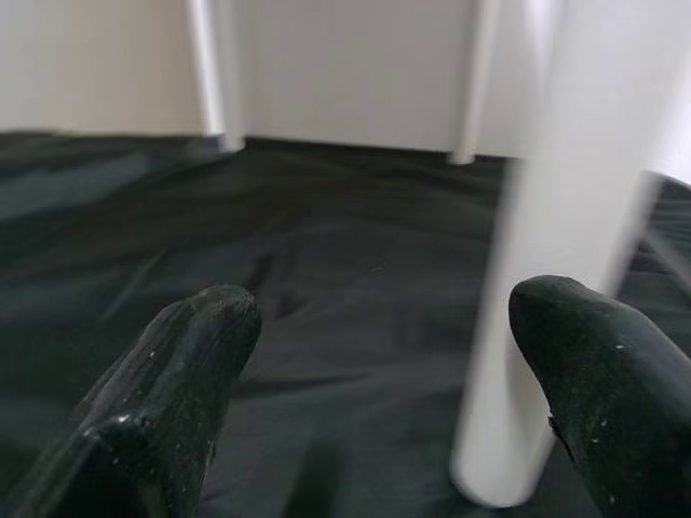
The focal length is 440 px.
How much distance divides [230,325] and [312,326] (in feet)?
0.512

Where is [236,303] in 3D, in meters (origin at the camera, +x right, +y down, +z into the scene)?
(-0.022, 0.010, 0.090)

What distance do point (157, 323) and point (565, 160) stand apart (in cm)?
9.7

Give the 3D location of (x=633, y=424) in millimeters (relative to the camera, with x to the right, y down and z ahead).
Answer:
(40, 24, 61)

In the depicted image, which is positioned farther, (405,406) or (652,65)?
(405,406)

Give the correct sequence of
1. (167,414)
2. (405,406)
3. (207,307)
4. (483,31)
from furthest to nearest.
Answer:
1. (483,31)
2. (405,406)
3. (207,307)
4. (167,414)

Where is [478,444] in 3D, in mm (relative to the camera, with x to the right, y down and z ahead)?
(46, 65, 148)

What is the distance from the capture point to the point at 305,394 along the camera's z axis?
0.623ft

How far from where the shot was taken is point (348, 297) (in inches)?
10.65

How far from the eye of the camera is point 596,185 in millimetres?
106

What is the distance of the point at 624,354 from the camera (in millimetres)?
65

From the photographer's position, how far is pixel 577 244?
10.9 cm

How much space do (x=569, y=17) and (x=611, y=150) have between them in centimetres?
3.2

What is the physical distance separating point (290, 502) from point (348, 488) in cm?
2.0

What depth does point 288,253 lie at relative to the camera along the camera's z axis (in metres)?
0.320

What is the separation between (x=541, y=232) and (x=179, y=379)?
0.296 feet

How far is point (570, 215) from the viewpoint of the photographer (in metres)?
0.107

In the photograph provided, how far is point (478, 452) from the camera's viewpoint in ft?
0.488

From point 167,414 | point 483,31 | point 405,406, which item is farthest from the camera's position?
point 483,31

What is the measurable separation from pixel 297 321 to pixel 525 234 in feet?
0.510

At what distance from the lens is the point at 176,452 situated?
6.3 centimetres

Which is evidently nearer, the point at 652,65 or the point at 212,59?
the point at 652,65

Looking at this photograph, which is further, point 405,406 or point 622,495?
point 405,406
